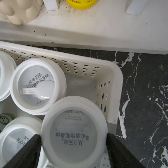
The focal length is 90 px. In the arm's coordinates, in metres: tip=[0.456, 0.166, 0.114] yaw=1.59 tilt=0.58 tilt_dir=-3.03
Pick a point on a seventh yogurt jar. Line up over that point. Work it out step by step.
Seventh yogurt jar: pixel (74, 134)
Going straight down, the gripper lands at: (74, 139)
Offset right in the picture ≈ 0.000 m
Offset up in the picture ≈ 0.010 m
Picture right, in the arm's axes = (cos(yaw), sin(yaw)) = (cos(1.59), sin(1.59)) = (-0.019, 1.000)
Picture up, in the arm's axes = (-sin(yaw), cos(yaw)) = (-1.000, -0.019)
Move = offset right × picture right + offset up × picture up = 0.000 × (-0.019, 1.000) + 0.010 × (-1.000, -0.019) = (-0.010, 0.000) m
New position = tip + move = (0.456, 0.166) + (-0.010, 0.000) = (0.446, 0.166) m
Length of the move = √((-0.010)² + 0.000²) = 0.010 m
Lined up already (within 0.02 m)? 0.010 < 0.02, so yes
